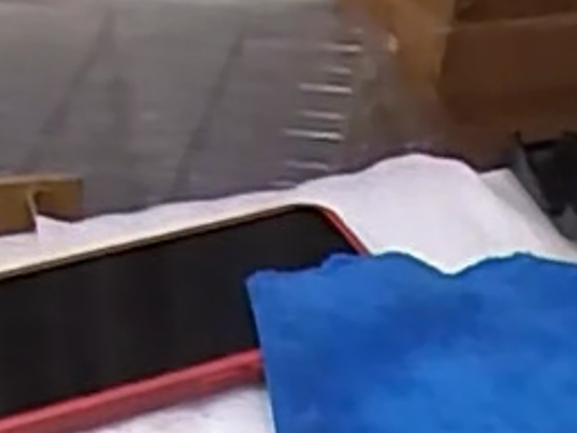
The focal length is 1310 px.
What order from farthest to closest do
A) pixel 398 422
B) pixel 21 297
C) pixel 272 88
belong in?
pixel 272 88 → pixel 21 297 → pixel 398 422

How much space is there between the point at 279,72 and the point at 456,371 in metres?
1.129

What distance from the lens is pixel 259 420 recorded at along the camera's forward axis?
1.317 ft

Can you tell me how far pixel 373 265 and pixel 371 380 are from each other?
0.151 ft

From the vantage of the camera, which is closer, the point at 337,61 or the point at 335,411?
the point at 335,411

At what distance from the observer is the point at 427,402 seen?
15.67 inches

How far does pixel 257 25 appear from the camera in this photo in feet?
5.038

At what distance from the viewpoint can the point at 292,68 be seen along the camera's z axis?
1516 mm

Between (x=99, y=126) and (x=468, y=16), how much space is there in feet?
1.525

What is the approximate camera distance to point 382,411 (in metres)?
0.396

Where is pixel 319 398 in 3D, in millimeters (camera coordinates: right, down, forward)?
(9, 55, 394)

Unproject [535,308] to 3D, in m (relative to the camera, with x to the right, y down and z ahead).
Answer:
(0.080, 0.030, 0.423)

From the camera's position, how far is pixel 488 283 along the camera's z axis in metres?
0.435

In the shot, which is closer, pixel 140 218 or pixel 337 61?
pixel 140 218

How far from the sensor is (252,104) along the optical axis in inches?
59.37

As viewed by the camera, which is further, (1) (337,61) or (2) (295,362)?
(1) (337,61)

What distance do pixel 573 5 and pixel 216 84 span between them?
0.478 m

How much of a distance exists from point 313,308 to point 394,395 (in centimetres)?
4.0

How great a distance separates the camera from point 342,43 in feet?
5.065

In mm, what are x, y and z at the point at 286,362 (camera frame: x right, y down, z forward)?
(-1, 45, 400)

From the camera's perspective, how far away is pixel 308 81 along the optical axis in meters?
1.504

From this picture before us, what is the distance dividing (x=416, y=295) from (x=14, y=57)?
122.2 centimetres

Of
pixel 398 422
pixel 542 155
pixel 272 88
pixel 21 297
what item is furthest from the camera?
pixel 272 88
